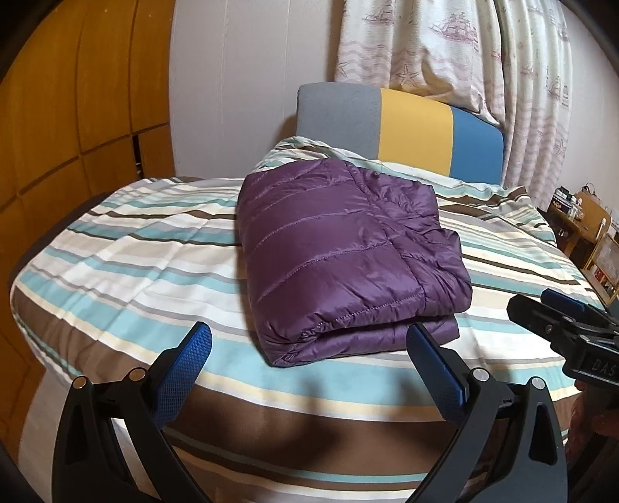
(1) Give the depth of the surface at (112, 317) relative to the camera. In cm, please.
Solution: 20.9 centimetres
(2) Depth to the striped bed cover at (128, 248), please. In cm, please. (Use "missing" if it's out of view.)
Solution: 32.6 centimetres
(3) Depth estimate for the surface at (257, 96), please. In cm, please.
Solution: 114.7 centimetres
